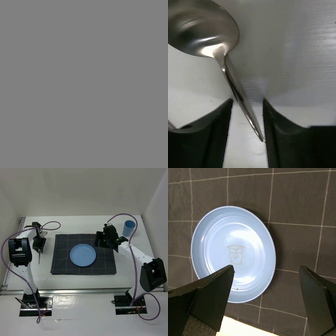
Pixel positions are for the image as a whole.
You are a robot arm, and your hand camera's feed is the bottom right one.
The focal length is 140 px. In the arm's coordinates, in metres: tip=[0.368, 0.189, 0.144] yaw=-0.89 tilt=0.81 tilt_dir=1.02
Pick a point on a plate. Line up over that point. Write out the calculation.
Plate: at (233, 253)
Spot straight below the gripper: (289, 253)
Gap right in the picture ≈ -0.124 m
Gap up in the picture ≈ -0.007 m
Picture right, in the arm's axes = (cos(yaw), sin(yaw)) = (cos(-0.89), sin(-0.89)) = (0.629, -0.777)
Picture up, in the arm's axes = (-sin(yaw), cos(yaw)) = (0.777, 0.629)
Move = gap right × picture right + gap up × picture up = -0.124 × (0.629, -0.777) + (-0.007) × (0.777, 0.629) = (-0.083, 0.092) m
Target = tip + move = (0.368, 0.189) + (-0.083, 0.092) = (0.285, 0.281) m
Length of the move = √((-0.083)² + 0.092²) = 0.124 m
Lined up before the move (within 0.02 m)? 0.124 ≥ 0.02, so no
